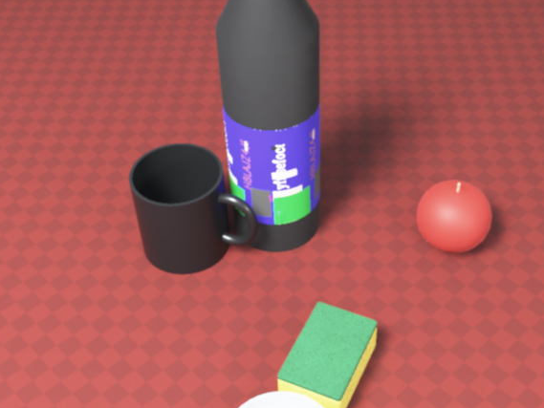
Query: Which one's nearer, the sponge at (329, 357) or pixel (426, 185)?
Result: the sponge at (329, 357)
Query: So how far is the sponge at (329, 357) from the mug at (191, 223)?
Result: 7.1 in
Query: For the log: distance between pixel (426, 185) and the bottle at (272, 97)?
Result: 10.4 in
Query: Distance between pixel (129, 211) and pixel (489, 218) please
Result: 14.5 in
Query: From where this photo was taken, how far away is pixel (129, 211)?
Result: 35.0 in
